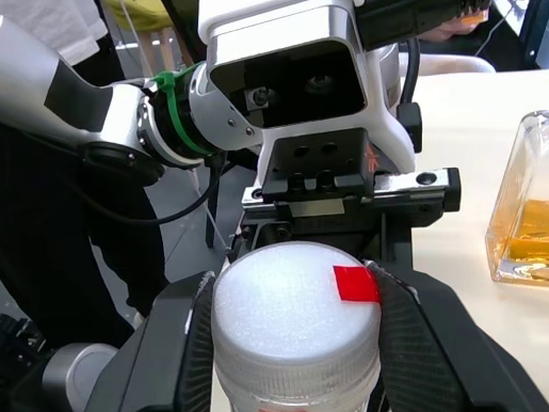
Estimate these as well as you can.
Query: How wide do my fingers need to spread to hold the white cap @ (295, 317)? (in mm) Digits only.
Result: 35
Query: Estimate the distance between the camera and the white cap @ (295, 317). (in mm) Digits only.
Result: 86
